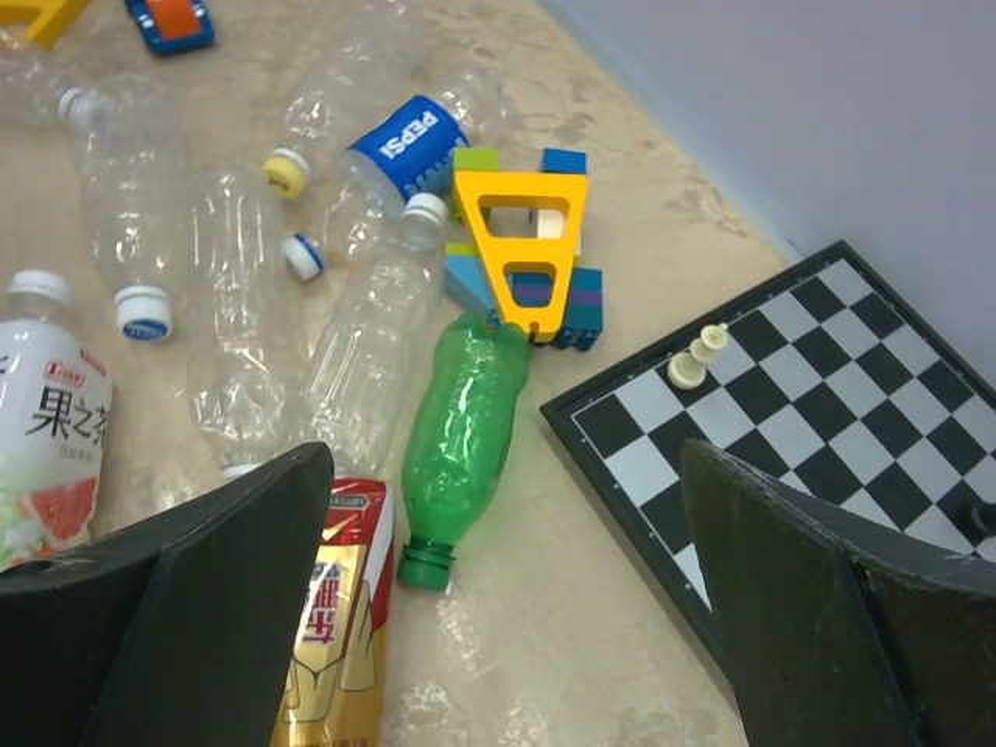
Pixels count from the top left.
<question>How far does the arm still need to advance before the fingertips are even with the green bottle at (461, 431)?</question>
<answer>4.7 inches.</answer>
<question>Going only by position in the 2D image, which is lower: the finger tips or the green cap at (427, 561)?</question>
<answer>The green cap at (427, 561).</answer>
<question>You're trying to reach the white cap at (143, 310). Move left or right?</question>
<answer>Left.</answer>
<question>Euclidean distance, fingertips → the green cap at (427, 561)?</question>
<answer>8.2 inches.</answer>
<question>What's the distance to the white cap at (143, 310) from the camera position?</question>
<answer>14.6 inches.</answer>
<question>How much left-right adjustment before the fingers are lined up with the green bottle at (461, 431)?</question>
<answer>Left 1.0 inches.</answer>
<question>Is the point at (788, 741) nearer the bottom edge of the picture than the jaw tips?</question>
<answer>Yes.</answer>
